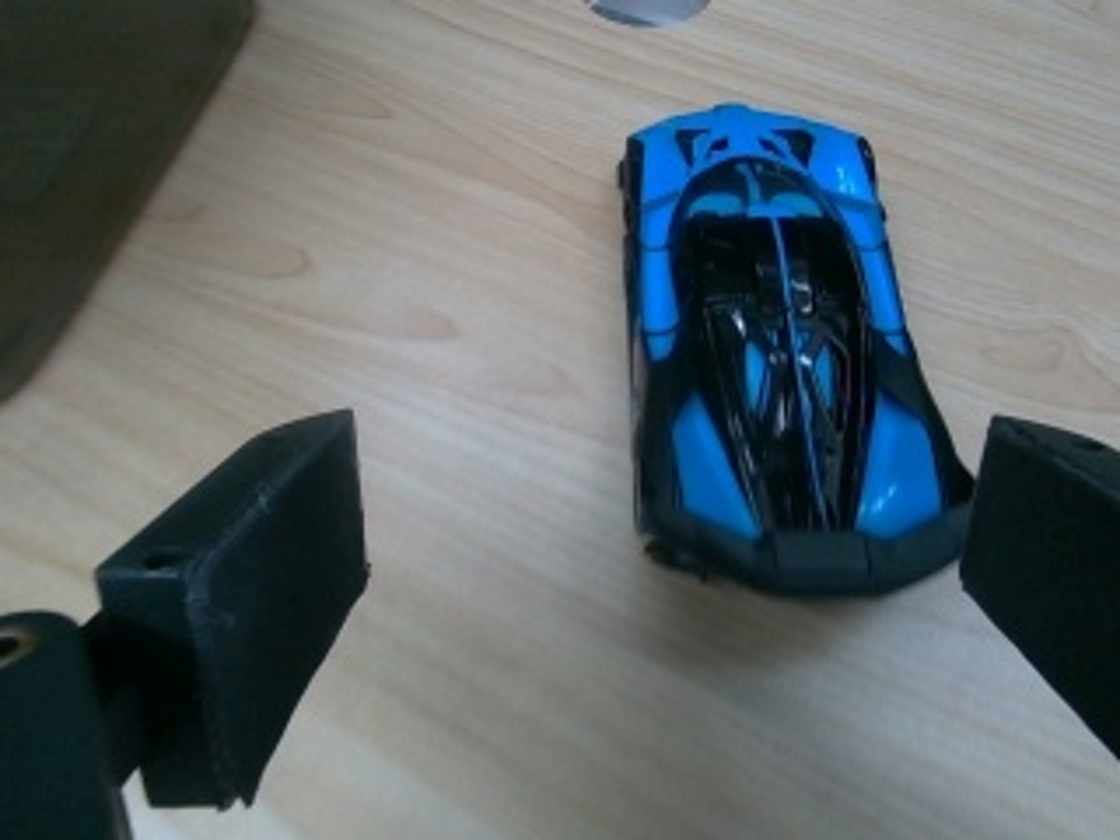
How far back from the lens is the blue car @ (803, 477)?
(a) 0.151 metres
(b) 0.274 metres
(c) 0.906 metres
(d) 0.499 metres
(a)
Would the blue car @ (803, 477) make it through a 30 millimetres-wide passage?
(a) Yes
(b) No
(b)
